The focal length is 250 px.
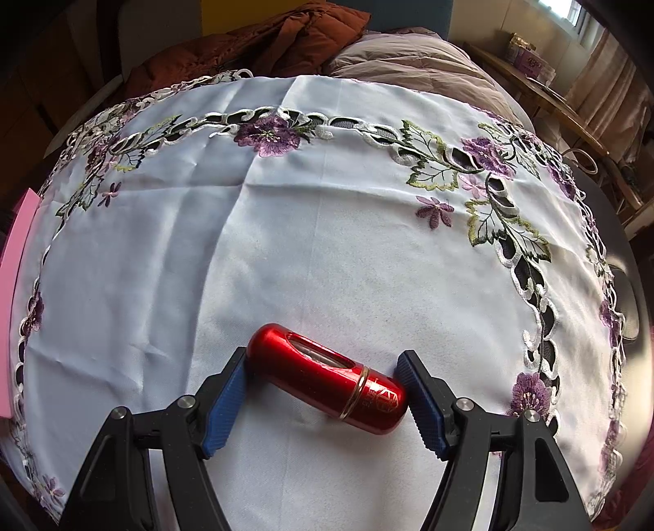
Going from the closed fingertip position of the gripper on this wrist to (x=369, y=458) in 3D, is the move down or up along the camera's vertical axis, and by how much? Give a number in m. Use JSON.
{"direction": "down", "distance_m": 0.046}

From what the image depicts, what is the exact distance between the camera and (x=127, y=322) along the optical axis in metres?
0.114

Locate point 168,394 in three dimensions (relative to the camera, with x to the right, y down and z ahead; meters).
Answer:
(-0.082, 0.056, 0.103)

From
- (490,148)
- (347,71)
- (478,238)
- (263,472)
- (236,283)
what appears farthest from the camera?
(347,71)

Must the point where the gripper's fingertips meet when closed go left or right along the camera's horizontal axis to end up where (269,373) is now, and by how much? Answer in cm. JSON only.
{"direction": "left", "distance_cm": 2.4}

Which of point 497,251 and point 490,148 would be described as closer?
point 497,251

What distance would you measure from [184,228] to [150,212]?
0.131ft

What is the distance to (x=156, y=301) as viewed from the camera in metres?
0.121

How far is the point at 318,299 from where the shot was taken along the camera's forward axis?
12.8 centimetres

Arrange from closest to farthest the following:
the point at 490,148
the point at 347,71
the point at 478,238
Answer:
the point at 478,238 < the point at 490,148 < the point at 347,71

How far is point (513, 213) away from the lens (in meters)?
0.162

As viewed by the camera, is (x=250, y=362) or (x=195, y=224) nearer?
(x=250, y=362)

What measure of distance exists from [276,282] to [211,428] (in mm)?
82

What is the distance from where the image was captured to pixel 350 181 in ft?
0.520

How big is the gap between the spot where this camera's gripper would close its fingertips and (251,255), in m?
0.068

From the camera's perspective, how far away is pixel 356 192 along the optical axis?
155mm

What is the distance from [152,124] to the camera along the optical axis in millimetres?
187

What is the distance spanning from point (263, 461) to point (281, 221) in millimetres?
131

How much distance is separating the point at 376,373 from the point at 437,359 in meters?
0.043

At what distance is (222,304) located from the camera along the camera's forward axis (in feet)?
0.406

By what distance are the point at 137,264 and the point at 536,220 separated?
1.034ft

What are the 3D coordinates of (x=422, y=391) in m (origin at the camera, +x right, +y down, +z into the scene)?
(0.037, 0.040, 0.084)

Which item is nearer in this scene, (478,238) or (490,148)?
(478,238)

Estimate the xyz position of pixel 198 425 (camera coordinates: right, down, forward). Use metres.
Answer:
(-0.041, 0.045, 0.064)

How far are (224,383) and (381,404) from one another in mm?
62

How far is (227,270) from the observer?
13.1 cm

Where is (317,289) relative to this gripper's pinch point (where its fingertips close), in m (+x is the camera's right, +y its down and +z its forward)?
(-0.005, -0.034, 0.001)
